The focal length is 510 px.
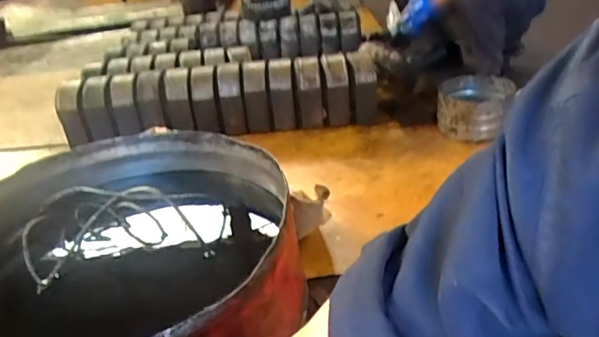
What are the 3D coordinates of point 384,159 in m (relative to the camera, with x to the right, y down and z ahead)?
(0.252, -0.027, 1.509)

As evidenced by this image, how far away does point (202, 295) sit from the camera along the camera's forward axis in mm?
1093

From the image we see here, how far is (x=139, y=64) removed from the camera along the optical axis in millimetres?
1999

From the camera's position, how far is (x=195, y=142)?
3.328 feet

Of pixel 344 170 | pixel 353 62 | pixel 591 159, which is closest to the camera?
pixel 591 159

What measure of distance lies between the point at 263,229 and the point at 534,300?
2.606 feet

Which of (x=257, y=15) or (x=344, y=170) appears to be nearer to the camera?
(x=344, y=170)

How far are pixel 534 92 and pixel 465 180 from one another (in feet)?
0.190

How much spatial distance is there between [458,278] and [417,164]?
4.062ft

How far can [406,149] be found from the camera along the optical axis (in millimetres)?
1538

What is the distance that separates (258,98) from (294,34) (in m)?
0.577

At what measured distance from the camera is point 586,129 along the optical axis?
0.721 feet

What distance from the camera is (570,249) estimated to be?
0.233 meters

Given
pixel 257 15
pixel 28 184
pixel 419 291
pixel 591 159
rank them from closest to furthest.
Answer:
pixel 591 159
pixel 419 291
pixel 28 184
pixel 257 15

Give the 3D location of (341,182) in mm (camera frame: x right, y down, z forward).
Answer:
(118, 40, 1419)

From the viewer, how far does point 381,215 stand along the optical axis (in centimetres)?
128.5

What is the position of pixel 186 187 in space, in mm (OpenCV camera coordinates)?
(-223, 38, 1000)

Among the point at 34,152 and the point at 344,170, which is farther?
the point at 34,152

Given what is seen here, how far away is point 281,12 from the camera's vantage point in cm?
205.7

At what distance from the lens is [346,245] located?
1.192 m

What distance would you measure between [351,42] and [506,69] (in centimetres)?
61.9

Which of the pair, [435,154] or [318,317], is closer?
[318,317]

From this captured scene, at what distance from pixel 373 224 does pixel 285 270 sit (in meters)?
0.603
